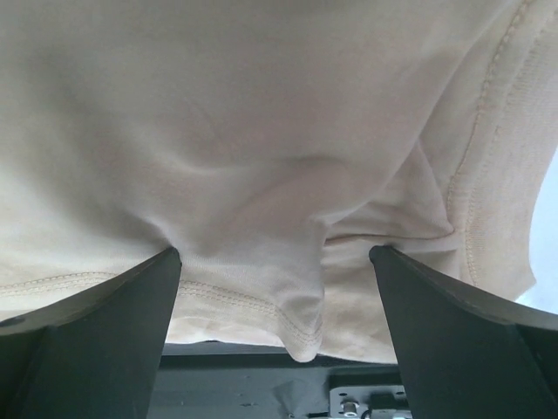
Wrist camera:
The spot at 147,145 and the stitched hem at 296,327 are 104mm apart.
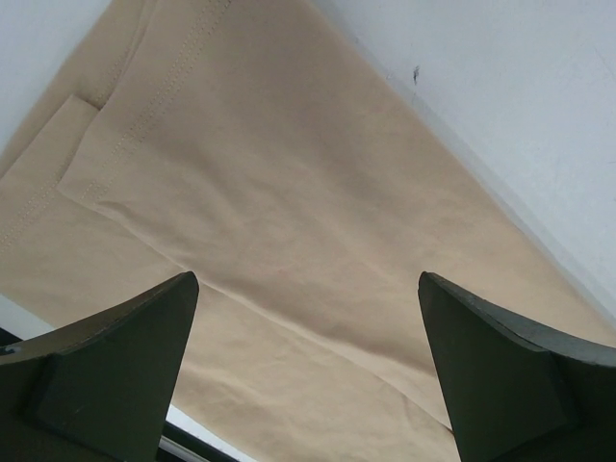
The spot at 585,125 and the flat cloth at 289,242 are 163mm apart.
